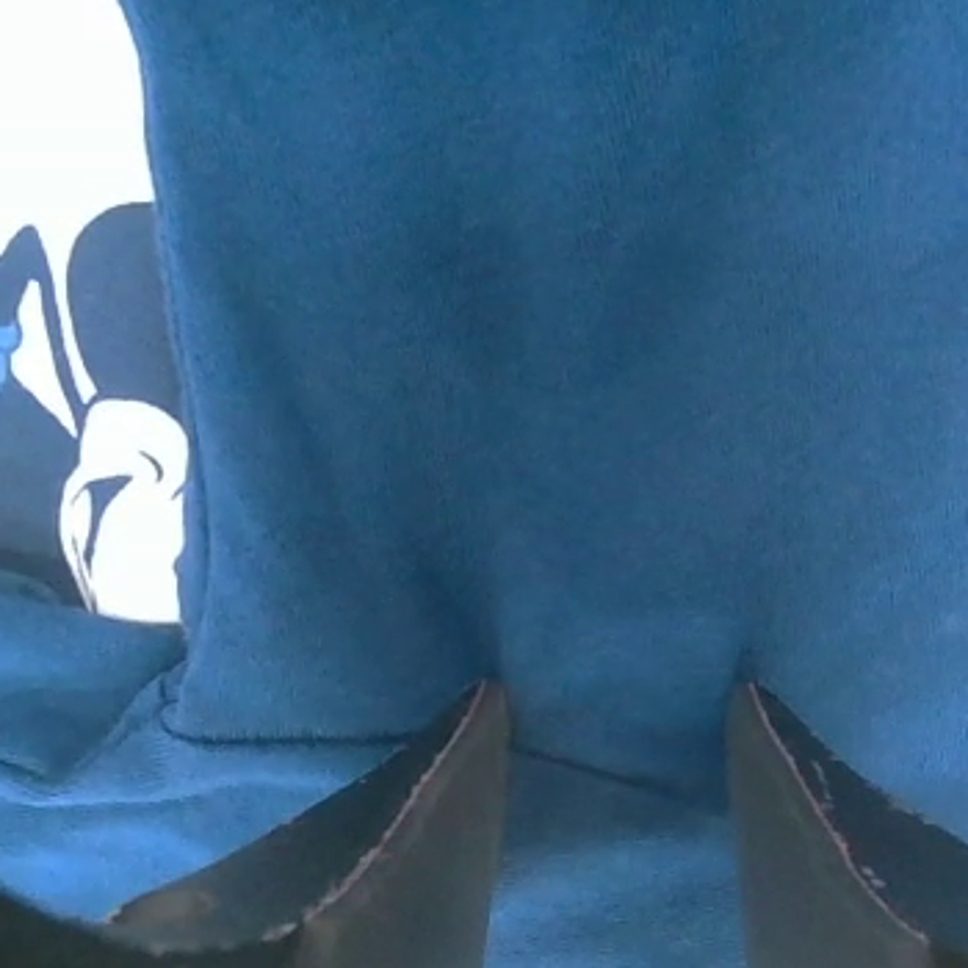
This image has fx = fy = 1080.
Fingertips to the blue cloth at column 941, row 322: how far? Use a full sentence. Distance from the claw tips to the blue cloth at column 941, row 322 is estimated at 2.6 inches.
